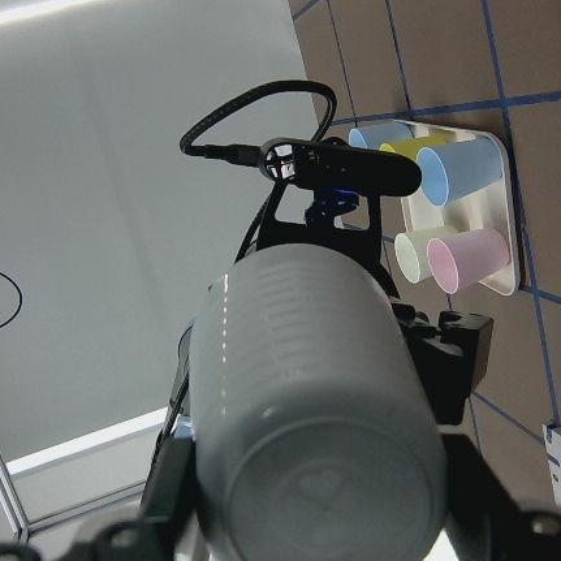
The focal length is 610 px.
### What's the actual width across the cup seen at x=465, y=258 in inches? Leave out the unit.
2.6

### Estimate how far from the lens the cup seen at x=465, y=258 is. [inches] Leave out the unit.
29.9

### Figure out the length of the cup seen at x=465, y=258. [inches] Leave out the unit.
4.1

